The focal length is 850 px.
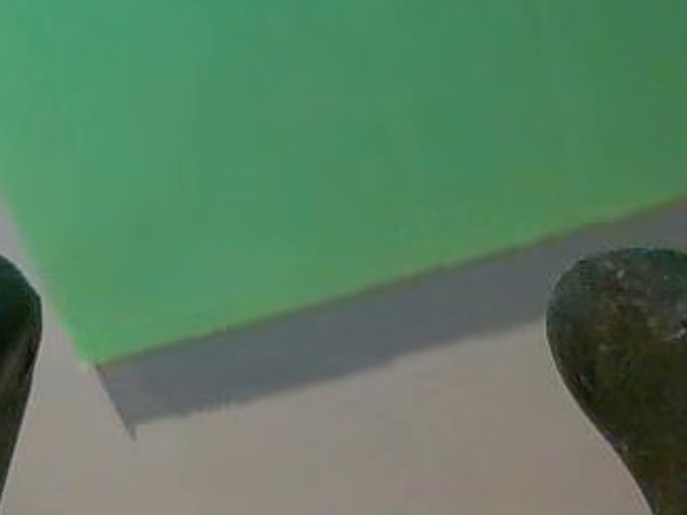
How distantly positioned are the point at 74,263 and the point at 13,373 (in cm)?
36.8

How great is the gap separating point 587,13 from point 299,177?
15.2cm

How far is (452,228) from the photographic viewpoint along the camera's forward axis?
44.0 centimetres

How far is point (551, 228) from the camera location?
44.3 cm

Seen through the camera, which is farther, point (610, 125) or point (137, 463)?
point (137, 463)

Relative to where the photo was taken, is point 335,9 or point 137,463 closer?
point 335,9

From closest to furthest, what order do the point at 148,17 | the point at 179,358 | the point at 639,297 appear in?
the point at 639,297 → the point at 148,17 → the point at 179,358

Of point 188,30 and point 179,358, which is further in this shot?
point 179,358

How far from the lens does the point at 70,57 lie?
1.294 ft

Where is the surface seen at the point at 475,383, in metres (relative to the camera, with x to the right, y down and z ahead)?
(0.074, 0.072, 0.499)

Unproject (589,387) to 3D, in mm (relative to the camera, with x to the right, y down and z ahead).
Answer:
(27, 14, 97)

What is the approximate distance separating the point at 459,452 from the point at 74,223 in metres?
0.264

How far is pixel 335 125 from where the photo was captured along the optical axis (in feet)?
1.359

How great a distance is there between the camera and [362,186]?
42.8cm

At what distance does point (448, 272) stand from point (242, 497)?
0.649 feet

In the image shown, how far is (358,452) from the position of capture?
1.703ft

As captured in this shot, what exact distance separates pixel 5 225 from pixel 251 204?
0.137 m

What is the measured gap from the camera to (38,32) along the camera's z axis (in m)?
0.389

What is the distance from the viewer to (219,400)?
0.499 metres

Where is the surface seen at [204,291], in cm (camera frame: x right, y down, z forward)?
(-7.5, 1.8, 45.0)

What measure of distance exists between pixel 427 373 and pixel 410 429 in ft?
0.134

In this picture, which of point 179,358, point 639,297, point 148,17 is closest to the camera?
point 639,297

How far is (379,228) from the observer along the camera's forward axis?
0.438 m
